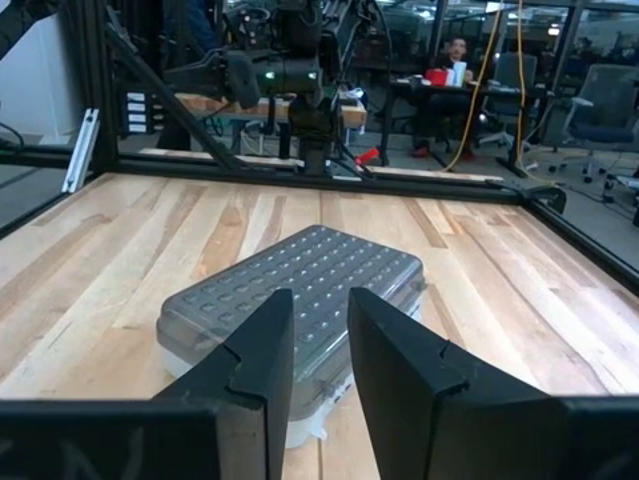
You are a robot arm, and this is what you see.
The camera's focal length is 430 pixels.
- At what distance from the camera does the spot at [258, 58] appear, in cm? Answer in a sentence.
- Looking through the camera, the spot at [258, 58] is about 55.3 centimeters away.
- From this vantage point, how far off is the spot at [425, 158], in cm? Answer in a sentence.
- The camera sees the spot at [425, 158] at a depth of 357.9 centimeters.
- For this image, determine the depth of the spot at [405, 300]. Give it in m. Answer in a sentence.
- In camera coordinates, the spot at [405, 300] has a depth of 0.369 meters.
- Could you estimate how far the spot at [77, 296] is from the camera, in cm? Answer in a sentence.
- The estimated depth of the spot at [77, 296] from the camera is 39.9 centimeters.
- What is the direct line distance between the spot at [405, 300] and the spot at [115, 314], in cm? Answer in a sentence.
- The spot at [405, 300] and the spot at [115, 314] are 25.8 centimeters apart.
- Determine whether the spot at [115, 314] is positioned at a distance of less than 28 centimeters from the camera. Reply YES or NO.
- NO.
